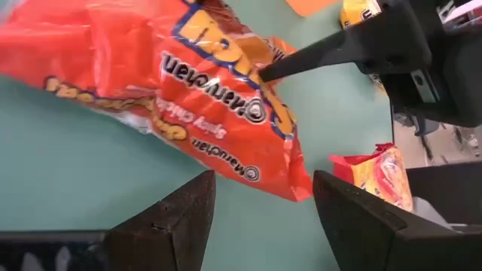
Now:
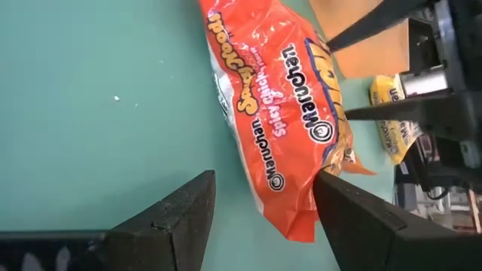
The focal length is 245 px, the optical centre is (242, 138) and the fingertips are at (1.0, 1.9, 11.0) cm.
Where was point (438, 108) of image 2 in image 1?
[376, 35]
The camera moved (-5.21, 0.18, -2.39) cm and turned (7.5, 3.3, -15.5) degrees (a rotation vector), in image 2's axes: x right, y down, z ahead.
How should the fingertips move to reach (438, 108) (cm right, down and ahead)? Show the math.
Match in image 1: (376, 35)
Lens distortion: small
With the camera's turn undone = (376, 35) rotated by (-7.5, -3.3, 15.5) degrees = (371, 108)
Disparity in x = 371 − 438 = -67 px
Pixels from centre = 371 − 242 = 129 px
Depth = (focal length × move right − pixels from centre × move ahead) / disparity = (245 × (-5.21) − 129 × (-2.39)) / (-67) = (-1276.45 − (-308.31)) / (-67) = -968.14 / (-67) = 14.4 cm
Right of the camera ≈ 11.7 cm
Down from the camera ≈ -1.8 cm
Offset = (right, down, depth) − fingertips = (11.7, -1.8, 14.4) − (1.0, 1.9, 11.0) = (10.7, -3.7, 3.4) cm
Between the fingers? no
